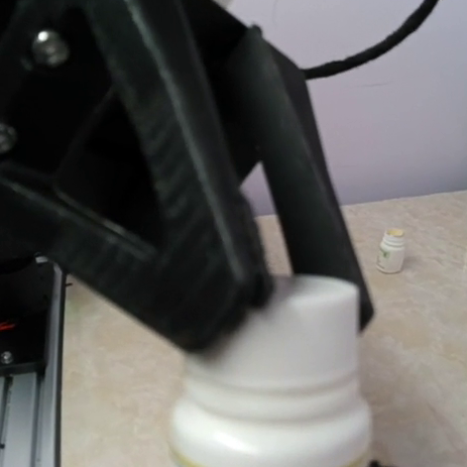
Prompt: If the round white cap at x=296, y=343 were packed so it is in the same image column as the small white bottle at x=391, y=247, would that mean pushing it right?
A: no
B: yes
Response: B

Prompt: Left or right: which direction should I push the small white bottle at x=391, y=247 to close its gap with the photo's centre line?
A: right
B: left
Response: B

